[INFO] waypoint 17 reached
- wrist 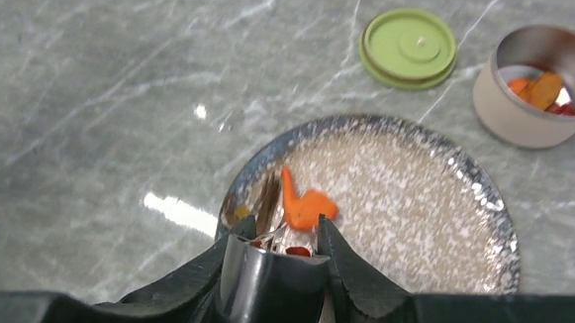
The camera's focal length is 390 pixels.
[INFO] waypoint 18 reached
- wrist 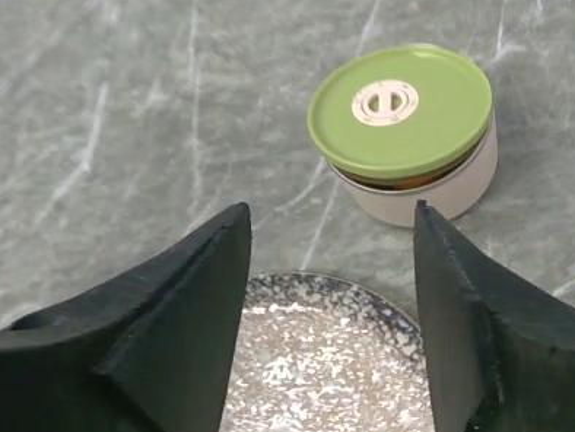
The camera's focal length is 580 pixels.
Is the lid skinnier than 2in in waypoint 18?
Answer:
no
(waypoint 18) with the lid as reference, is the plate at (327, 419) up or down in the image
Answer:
down
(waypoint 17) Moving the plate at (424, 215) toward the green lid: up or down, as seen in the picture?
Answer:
up
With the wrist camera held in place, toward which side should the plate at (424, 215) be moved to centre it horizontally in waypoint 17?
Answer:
left
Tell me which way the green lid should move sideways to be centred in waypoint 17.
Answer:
left
